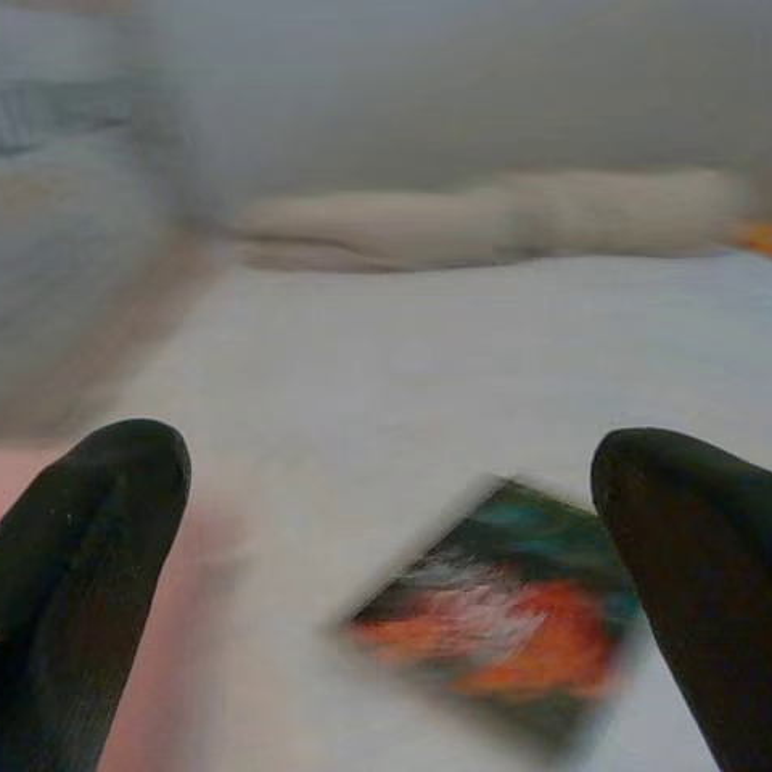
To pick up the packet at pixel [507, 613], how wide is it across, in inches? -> The packet at pixel [507, 613] is approximately 5.3 in in width.
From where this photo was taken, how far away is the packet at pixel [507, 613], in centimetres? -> Along the camera's viewing axis, the packet at pixel [507, 613] is 39.7 cm out.
